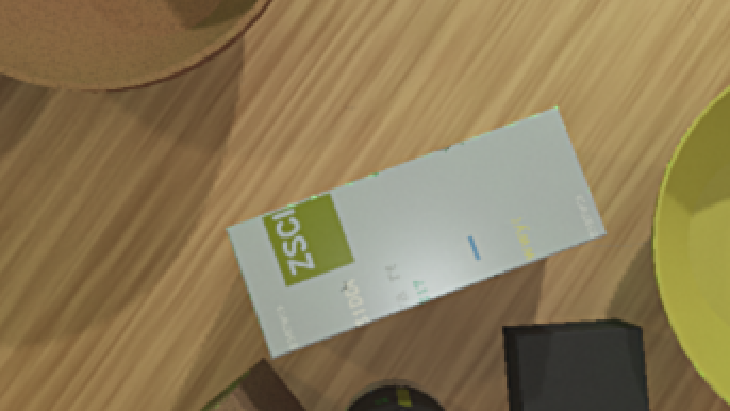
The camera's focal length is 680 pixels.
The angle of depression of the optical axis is 87 deg.
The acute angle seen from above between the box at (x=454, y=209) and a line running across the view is 20 deg.
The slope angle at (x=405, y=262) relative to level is 0 deg.
